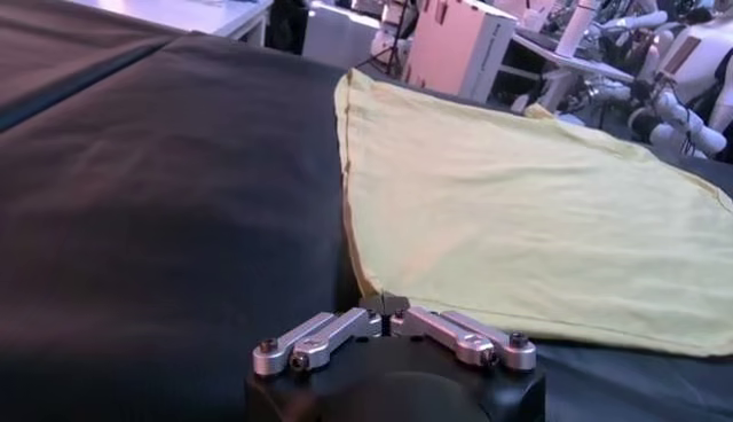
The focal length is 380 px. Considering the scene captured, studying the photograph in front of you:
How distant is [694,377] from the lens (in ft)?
0.87

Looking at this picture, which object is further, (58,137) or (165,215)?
(58,137)

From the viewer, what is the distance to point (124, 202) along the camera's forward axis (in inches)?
10.32

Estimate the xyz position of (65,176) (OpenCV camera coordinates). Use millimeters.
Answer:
(-217, -26, 268)

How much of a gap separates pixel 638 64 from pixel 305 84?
16.107ft

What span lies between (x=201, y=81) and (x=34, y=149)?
208 millimetres

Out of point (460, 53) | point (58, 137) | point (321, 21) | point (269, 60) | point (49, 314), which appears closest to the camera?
point (49, 314)

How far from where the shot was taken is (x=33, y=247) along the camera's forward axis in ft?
0.70

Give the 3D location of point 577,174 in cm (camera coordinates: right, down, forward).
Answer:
(28.5, -5.1, 50.7)

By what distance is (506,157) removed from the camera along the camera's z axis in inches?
19.44

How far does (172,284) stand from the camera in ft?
0.72

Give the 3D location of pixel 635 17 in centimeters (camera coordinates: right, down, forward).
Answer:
(170.5, -123.5, 237.0)

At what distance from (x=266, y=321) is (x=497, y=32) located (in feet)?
4.05

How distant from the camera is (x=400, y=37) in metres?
3.70

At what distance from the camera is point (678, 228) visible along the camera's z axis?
0.45 m

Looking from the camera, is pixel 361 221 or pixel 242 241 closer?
pixel 242 241

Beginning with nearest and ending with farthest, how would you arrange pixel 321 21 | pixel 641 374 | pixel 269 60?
1. pixel 641 374
2. pixel 269 60
3. pixel 321 21

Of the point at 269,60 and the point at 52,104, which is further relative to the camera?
the point at 269,60

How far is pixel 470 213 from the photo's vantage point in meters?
0.36

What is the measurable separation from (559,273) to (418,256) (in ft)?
0.41

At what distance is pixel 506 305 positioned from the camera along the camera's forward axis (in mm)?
266

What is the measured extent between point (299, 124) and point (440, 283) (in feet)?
0.83

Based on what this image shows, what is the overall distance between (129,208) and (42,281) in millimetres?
73
